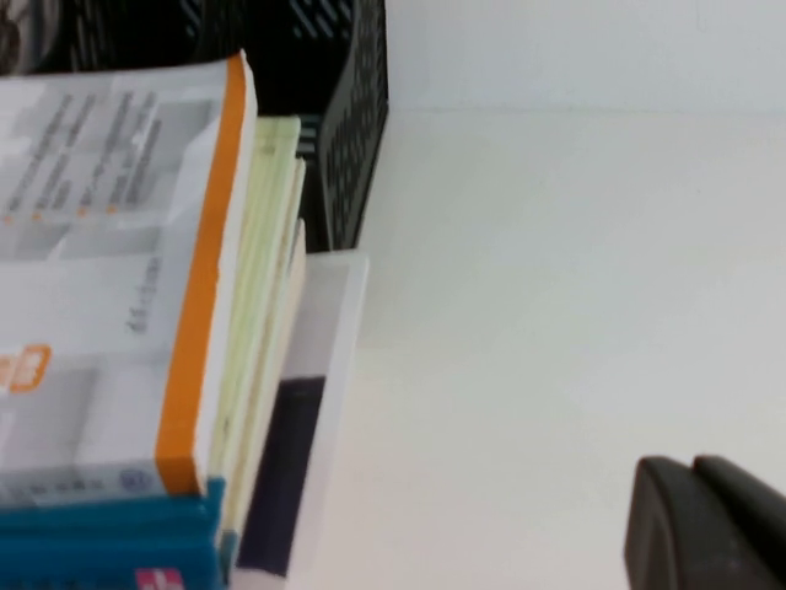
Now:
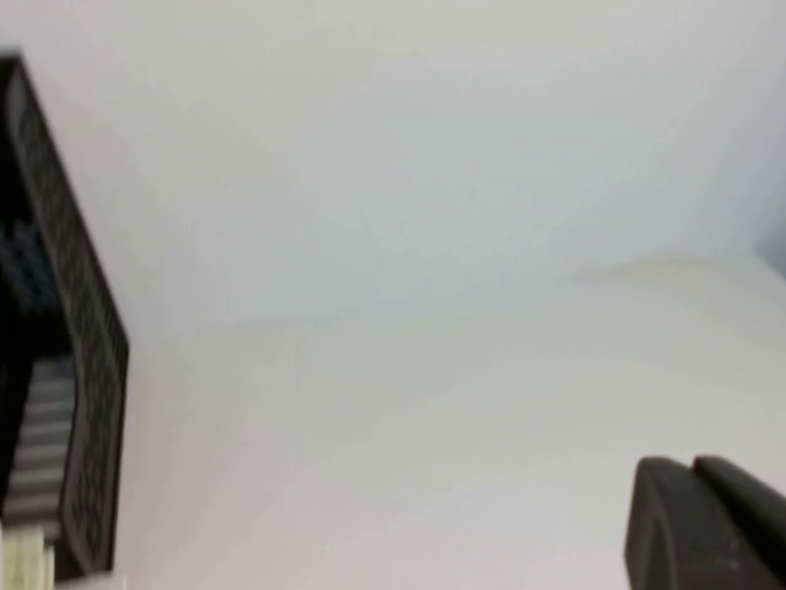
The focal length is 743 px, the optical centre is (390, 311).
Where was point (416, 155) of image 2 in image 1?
out of view
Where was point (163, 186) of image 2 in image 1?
out of view
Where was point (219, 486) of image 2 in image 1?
[469, 233]
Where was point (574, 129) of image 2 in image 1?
out of view
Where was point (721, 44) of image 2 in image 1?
out of view
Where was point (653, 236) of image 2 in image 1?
out of view
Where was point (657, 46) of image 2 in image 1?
out of view
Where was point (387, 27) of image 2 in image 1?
out of view
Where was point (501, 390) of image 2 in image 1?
out of view
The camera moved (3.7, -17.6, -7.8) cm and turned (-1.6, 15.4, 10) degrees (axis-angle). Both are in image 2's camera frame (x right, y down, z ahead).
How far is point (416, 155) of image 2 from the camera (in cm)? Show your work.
Same point in image 1: out of view, so can't triangulate
Estimated depth ≈ 57.8 cm
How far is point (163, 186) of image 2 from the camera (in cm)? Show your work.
Same point in image 1: out of view, so can't triangulate
Estimated depth ≈ 54.4 cm
